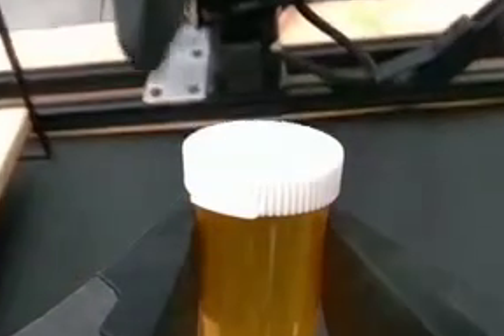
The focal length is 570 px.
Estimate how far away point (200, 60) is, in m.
0.477
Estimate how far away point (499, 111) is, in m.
0.414
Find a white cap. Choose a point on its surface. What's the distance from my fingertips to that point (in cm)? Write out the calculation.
Where the fingertips would meet: at (255, 237), depth ≈ 11.0 cm
White cap: at (261, 165), depth ≈ 8.7 cm
Forward = object depth - fingertip depth = 8.7 - 11.0 = -2.3 cm
Right of the fingertips ≈ -0.1 cm
Down from the fingertips ≈ -1.5 cm
Total distance = sqrt(forward^2 + right^2 + down^2) = sqrt((-2.3)^2 + (-0.1)^2 + (-1.5)^2) = 2.7 cm
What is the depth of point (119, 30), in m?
0.095
